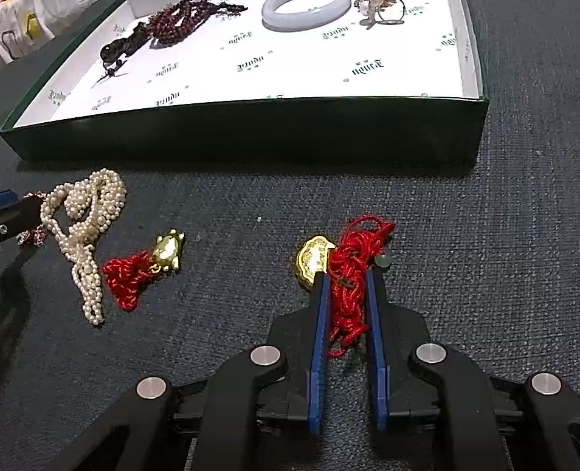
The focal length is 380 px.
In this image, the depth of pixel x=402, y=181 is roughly 0.150 m.
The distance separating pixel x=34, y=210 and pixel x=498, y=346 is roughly 0.247 m.
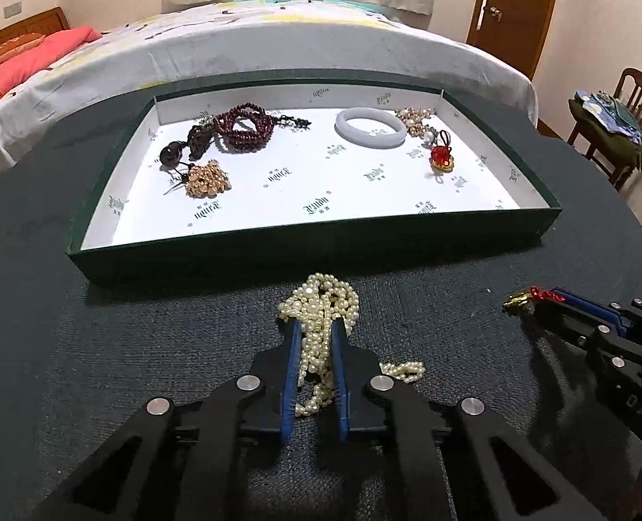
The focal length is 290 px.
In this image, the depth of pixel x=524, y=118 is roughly 0.452 m.
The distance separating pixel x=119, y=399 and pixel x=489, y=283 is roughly 0.220 m.
